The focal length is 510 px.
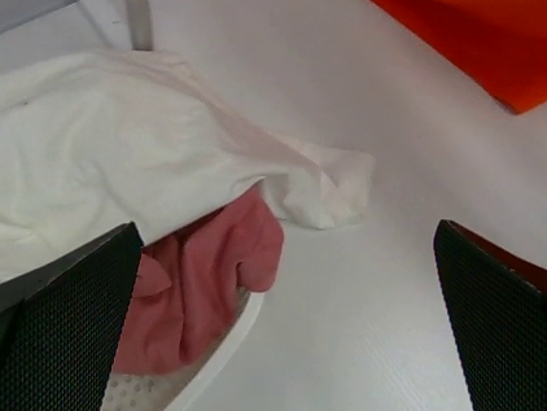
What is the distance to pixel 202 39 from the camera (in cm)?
63.2

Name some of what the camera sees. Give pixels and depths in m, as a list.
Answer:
- pink cloth (202, 279): 0.430 m
- white cloth (66, 156): 0.407 m

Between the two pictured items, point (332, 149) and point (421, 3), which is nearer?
point (332, 149)

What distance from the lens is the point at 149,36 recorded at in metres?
0.534

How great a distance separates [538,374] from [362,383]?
407mm

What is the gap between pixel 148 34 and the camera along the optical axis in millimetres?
529

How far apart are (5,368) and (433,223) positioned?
50.3 cm

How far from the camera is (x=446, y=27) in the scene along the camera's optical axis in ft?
2.084

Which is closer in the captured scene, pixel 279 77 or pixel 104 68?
pixel 104 68

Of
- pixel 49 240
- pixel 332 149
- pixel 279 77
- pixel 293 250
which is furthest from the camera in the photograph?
pixel 279 77

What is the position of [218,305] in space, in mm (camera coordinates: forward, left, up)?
(429, 45, -82)

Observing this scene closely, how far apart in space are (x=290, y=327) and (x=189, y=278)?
12.1cm

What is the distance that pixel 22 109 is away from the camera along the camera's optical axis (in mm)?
401

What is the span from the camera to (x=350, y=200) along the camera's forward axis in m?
0.540

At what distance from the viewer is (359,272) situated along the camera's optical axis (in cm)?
51.4

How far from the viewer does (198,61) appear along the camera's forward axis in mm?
617

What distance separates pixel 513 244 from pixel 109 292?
0.499 m

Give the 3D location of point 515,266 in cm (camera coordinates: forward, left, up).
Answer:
(10.6, -5.1, -1.3)
